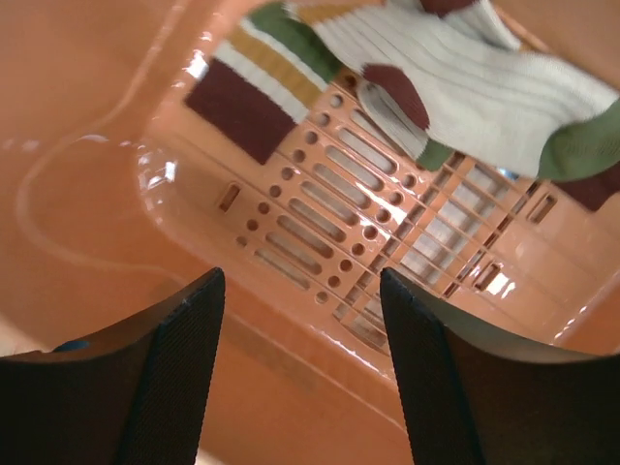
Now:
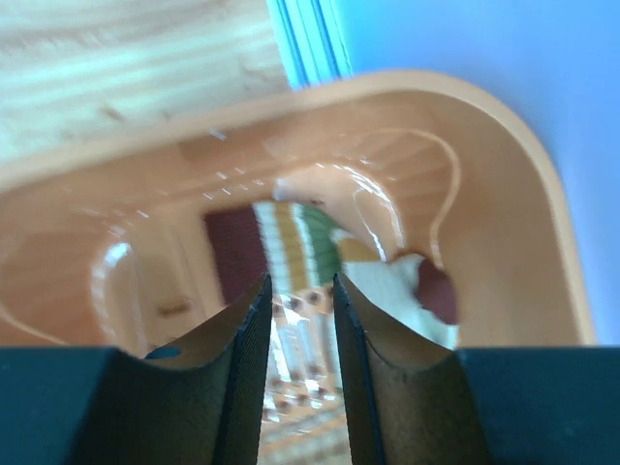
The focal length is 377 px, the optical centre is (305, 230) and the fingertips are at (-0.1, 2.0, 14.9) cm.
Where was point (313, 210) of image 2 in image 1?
[256, 10]
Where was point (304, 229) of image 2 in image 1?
[270, 38]
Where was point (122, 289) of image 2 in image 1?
[176, 208]
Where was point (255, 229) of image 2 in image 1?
[233, 76]
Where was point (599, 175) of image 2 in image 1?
out of view
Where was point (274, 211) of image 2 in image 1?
[232, 44]
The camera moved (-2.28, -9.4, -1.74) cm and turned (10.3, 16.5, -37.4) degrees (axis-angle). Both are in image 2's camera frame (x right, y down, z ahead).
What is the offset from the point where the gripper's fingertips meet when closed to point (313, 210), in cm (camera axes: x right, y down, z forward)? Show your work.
In image 1: (256, 10)
Lens distortion: small
Corrected for the turn = (256, 10) rotated by (-10.3, -16.5, 37.4) degrees = (275, 67)
Parallax in y = 67 - 210 = -143 px
Pixels from centre = 67 - 230 = -163 px
Depth = (focal length * move down - pixels from centre * move ahead) / parallax = (377 * (-9.4) - (-163) * (-1.74)) / (-143) = (-3543.8 - 283.62) / (-143) = -3827.42 / (-143) = 26.8 cm
Right of the camera = (x - centre x) * depth / focal length = (313 - 305) * 26.8 / 377 = 0.6 cm
Down from the camera = (y - centre y) * depth / focal length = (210 - 230) * 26.8 / 377 = -1.4 cm
Offset = (right, down, depth) - fingertips = (0.6, -1.4, 26.8) - (-0.1, 2.0, 14.9) = (0.7, -3.4, 11.9) cm
Between the fingers? no
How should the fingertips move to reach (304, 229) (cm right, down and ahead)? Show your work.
In image 1: (270, 38)
Lens distortion: small
Corrected for the turn = (270, 38) rotated by (-10.3, -16.5, 37.4) degrees = (270, 94)
Parallax in y = 94 - 229 = -135 px
Pixels from centre = 94 - 230 = -136 px
Depth = (focal length * move down - pixels from centre * move ahead) / parallax = (377 * (-9.4) - (-136) * (-1.74)) / (-135) = (-3543.8 - 236.64) / (-135) = -3780.44 / (-135) = 28.0 cm
Right of the camera = (x - centre x) * depth / focal length = (304 - 305) * 28.0 / 377 = -0.1 cm
Down from the camera = (y - centre y) * depth / focal length = (229 - 230) * 28.0 / 377 = -0.1 cm
Offset = (right, down, depth) - fingertips = (-0.1, -0.1, 28.0) - (-0.1, 2.0, 14.9) = (0.0, -2.1, 13.1) cm
Between the fingers? no
